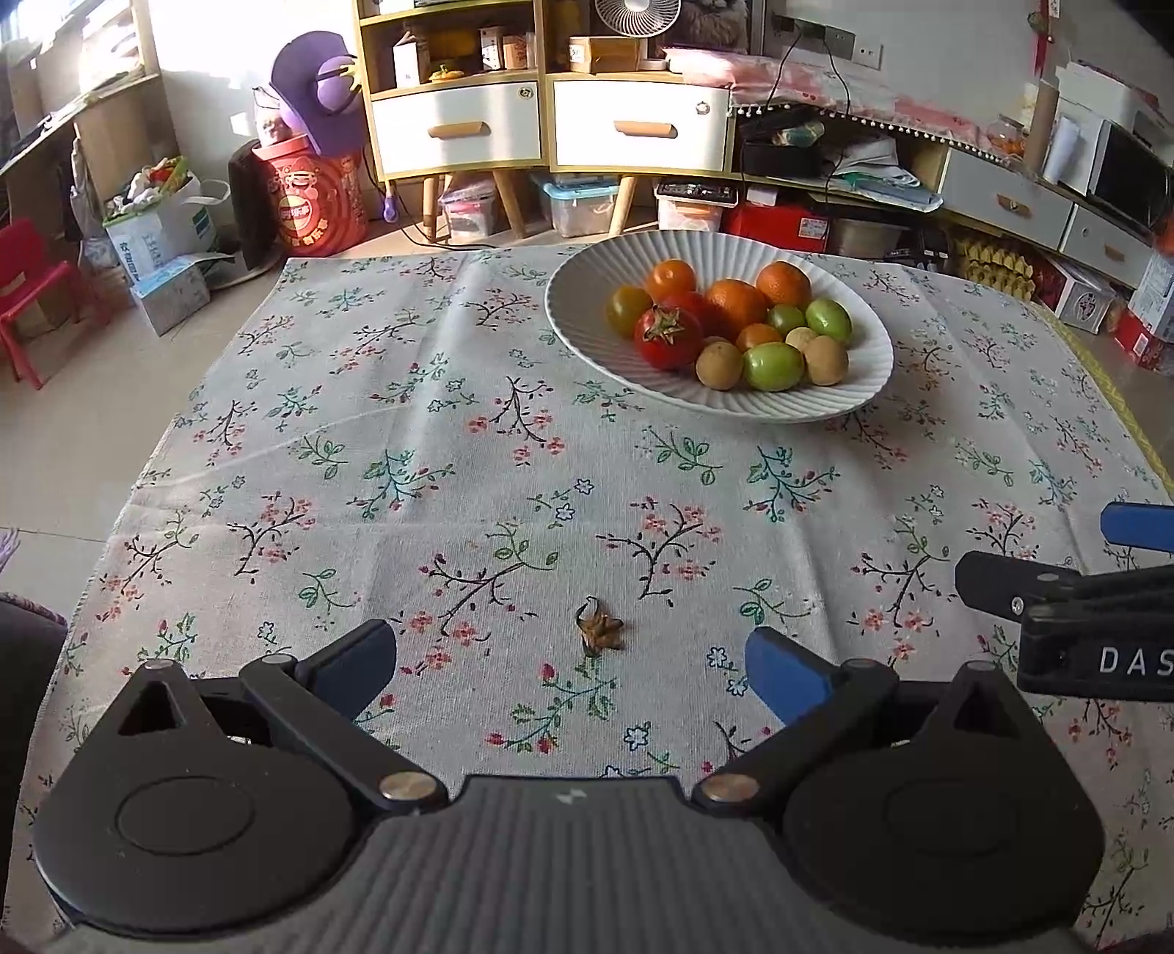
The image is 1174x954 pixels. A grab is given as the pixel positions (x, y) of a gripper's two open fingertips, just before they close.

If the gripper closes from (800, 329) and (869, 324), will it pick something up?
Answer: Yes

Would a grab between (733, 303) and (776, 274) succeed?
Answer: Yes

